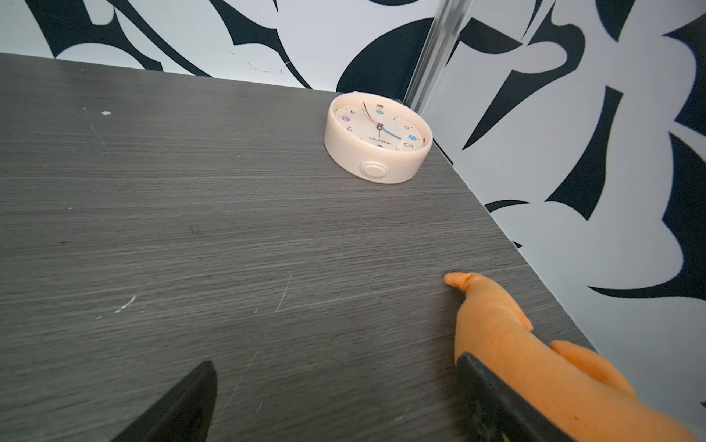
Q: Counting items across the picture from one side, which side, left or right, should you count from for the orange plush toy at pixel (562, 378) to be counted before the cream clock at pixel (378, 137)? Return JSON.
A: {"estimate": "right"}
Q: Would it be a mistake to describe the orange plush toy at pixel (562, 378) as being to the left of the cream clock at pixel (378, 137) in this photo? Return JSON.
A: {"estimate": "yes"}
Q: To bring the camera into contact with one of the cream clock at pixel (378, 137) or the orange plush toy at pixel (562, 378), which needs less travel? Return JSON.
A: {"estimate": "the orange plush toy"}
Q: Does the cream clock at pixel (378, 137) miss out on being the more distant of it and the orange plush toy at pixel (562, 378) from the lens? Return JSON.
A: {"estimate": "no"}
